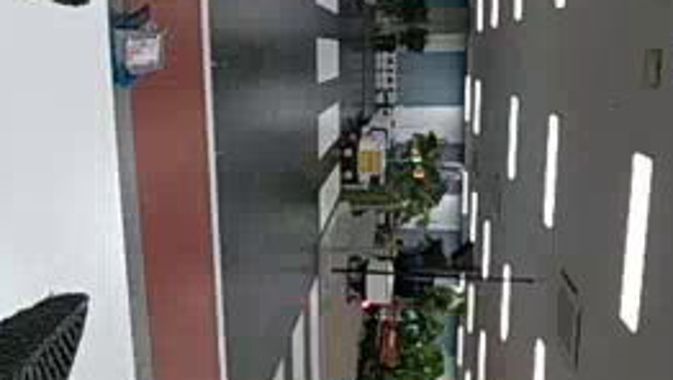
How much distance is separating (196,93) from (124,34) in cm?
96.7

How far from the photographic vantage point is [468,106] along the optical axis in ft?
34.413

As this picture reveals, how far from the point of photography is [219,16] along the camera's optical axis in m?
3.232

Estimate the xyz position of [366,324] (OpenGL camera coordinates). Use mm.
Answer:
(522, -2416, -10271)

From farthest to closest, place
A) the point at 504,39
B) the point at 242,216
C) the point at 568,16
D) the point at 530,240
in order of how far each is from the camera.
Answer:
the point at 504,39 > the point at 530,240 > the point at 568,16 > the point at 242,216

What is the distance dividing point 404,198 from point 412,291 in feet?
6.656

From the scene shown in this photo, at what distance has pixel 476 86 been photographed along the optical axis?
1013.8cm

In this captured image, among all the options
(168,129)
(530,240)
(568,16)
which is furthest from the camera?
(530,240)

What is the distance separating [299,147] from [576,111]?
8.926ft

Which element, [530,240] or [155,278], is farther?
[530,240]

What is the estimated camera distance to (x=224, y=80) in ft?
10.879

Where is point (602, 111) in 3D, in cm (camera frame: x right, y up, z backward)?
(225.4, 67.1, -477.3)

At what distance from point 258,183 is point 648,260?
2.759m

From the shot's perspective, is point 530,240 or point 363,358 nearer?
point 530,240

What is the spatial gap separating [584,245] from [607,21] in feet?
6.573

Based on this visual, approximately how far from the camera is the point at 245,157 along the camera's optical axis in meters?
3.762

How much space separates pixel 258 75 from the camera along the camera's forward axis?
406.8cm

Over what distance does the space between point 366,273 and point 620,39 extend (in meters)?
4.559

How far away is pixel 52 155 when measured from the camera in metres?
0.460

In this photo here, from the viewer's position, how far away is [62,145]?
0.473m

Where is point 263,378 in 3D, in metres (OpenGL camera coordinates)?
(-0.553, -1.411, -4.259)

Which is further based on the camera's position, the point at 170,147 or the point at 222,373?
the point at 222,373

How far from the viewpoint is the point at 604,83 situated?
4716mm
